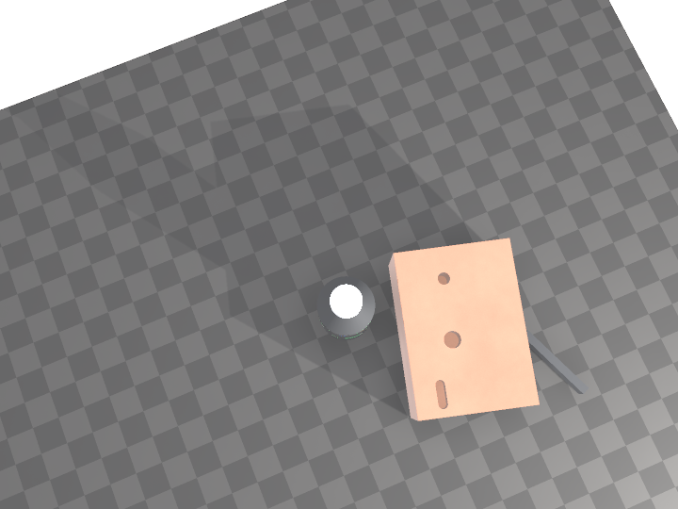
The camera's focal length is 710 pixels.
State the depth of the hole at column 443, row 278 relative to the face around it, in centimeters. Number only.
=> 2
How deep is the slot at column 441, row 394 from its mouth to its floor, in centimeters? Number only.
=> 1
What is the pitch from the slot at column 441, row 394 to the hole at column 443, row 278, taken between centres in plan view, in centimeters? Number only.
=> 11
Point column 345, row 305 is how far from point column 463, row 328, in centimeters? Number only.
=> 12
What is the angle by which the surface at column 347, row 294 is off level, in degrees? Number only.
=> 0
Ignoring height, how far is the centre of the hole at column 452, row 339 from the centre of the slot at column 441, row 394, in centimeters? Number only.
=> 5
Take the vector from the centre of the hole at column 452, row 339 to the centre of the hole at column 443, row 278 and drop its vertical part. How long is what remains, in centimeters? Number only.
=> 6
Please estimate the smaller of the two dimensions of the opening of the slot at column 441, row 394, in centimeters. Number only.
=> 1
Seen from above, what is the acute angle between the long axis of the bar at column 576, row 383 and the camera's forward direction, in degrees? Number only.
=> 44
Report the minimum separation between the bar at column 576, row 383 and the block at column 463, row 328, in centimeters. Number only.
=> 1
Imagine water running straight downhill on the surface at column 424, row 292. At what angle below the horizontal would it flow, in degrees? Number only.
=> 0
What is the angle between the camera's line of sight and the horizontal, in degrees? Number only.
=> 79
